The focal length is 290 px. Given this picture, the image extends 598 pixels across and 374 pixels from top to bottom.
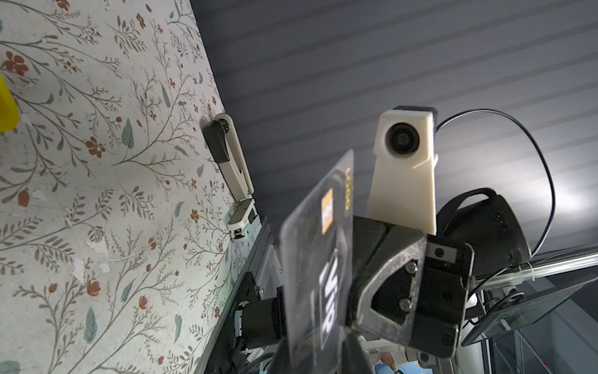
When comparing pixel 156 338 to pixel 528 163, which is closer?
pixel 156 338

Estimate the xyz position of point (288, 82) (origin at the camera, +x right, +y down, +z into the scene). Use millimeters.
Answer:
(-20, -216, 652)

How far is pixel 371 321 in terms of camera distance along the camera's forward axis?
139mm

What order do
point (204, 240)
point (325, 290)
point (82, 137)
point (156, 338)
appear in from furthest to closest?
point (204, 240) > point (156, 338) > point (82, 137) > point (325, 290)

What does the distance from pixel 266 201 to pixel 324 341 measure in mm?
650

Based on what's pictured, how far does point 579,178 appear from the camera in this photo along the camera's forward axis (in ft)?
2.148

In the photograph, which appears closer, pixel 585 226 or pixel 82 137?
pixel 82 137

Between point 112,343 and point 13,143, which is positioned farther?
point 112,343

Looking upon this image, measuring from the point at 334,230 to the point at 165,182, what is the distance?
0.329m

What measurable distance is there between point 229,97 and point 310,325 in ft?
2.132

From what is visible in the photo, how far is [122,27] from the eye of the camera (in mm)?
359

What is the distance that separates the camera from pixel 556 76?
596 mm

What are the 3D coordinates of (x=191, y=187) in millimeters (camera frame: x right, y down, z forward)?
(-151, 0, 430)

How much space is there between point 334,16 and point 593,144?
64.7 cm

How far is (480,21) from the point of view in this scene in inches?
22.93

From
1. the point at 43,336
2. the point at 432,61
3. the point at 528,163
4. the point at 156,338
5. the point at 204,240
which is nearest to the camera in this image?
the point at 43,336

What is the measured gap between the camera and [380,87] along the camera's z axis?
0.638 meters

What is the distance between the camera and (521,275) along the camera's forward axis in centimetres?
70.9

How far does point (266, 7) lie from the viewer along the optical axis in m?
0.616

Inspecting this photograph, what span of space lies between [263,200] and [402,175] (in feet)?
1.863

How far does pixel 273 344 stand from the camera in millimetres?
445

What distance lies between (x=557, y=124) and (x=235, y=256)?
74.0cm

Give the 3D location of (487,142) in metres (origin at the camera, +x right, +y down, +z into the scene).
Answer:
(0.433, -0.096, 0.647)
